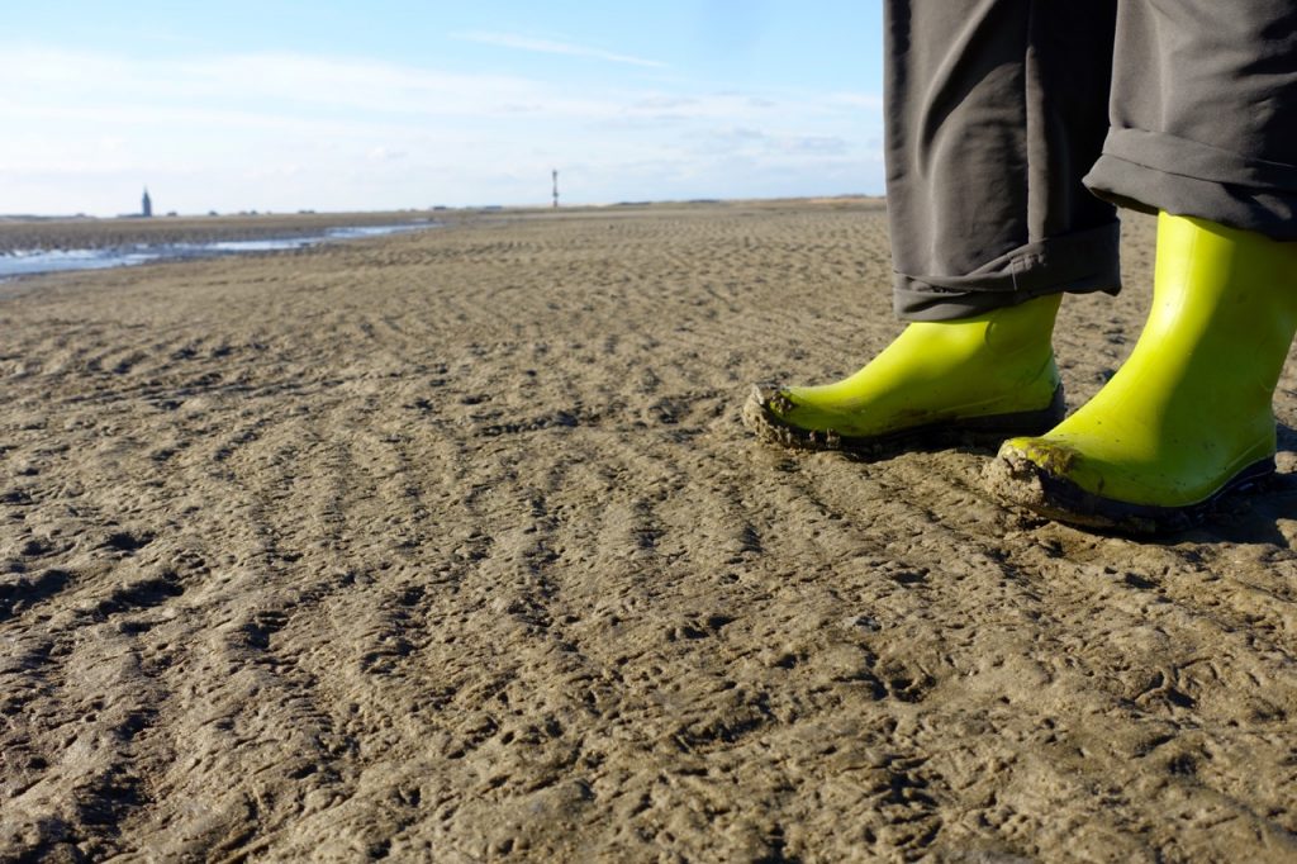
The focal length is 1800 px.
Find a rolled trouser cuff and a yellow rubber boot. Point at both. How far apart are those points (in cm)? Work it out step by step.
Rolled trouser cuff: at (1015, 278), depth: about 149.9 cm
Yellow rubber boot: at (927, 388), depth: about 157.1 cm
Offset in the image plane: about 10.9 cm
Depth offset = 157.1 - 149.9 = 7.2 cm
Total distance = sqrt(offset in the image plane^2 + depth offset^2) = sqrt(10.9^2 + 7.2^2) = 13.1 cm
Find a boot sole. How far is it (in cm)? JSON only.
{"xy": [904, 436], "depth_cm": 159.5}
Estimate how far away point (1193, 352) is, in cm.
136.6
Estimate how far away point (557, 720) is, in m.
1.14
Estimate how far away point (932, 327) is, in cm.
158.1
